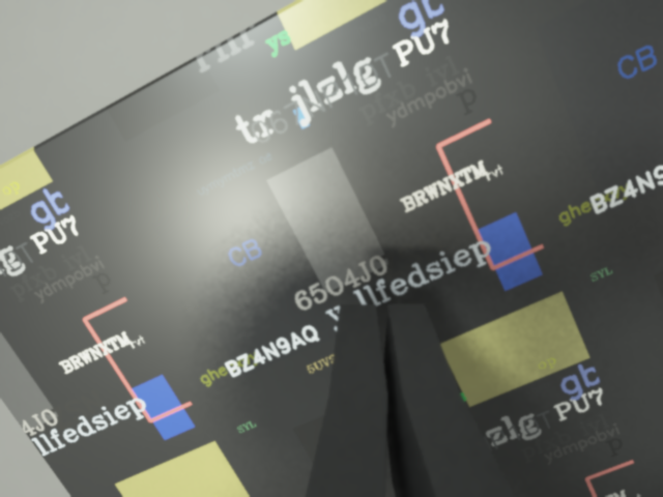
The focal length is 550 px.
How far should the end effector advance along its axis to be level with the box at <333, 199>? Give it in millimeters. Something like 27 mm.
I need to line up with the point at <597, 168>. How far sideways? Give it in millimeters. Around 44 mm to the right.
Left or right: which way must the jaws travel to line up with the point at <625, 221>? It's right for the point at <625, 221>.
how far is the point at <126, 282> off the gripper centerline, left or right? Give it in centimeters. 5.2 cm to the left, approximately.
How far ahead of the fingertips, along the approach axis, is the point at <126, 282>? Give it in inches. Roughly 0.9 in.
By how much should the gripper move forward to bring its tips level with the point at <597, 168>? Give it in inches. Roughly 1.0 in.
